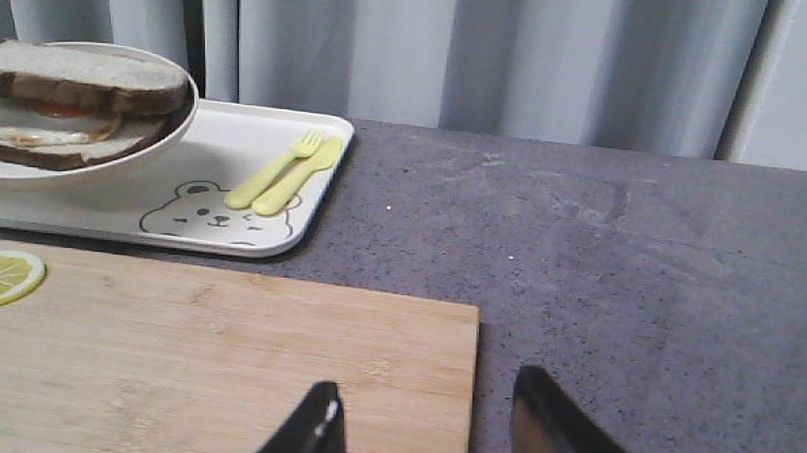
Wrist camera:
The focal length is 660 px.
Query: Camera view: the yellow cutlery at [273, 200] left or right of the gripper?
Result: Left.
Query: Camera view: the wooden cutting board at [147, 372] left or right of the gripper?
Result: Left.
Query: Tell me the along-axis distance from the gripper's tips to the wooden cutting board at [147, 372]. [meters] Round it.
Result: Roughly 0.21m.
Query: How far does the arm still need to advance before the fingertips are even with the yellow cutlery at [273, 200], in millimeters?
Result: Roughly 418mm.
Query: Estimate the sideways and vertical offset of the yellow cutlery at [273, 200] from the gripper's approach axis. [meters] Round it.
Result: Left 0.13m, down 0.09m.
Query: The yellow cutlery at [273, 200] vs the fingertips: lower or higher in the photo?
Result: Higher.
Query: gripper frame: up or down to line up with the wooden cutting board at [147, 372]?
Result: Down.
